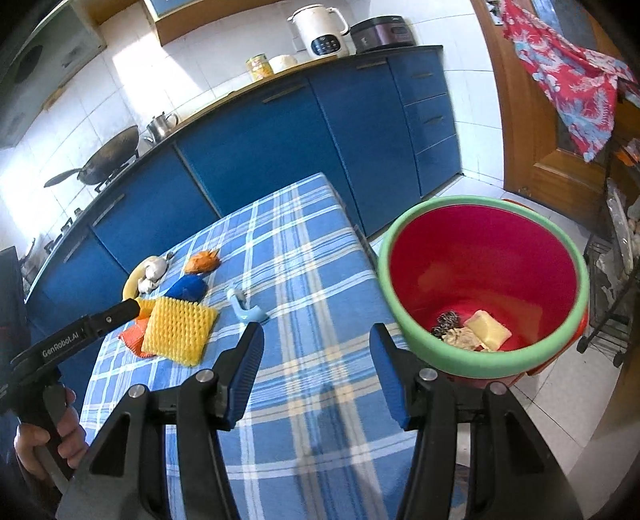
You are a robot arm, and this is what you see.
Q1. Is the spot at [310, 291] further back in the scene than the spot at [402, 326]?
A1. yes

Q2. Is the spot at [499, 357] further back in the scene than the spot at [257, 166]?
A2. no

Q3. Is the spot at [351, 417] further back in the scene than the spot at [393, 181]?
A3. no

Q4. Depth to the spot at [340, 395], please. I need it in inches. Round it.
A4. 6 in

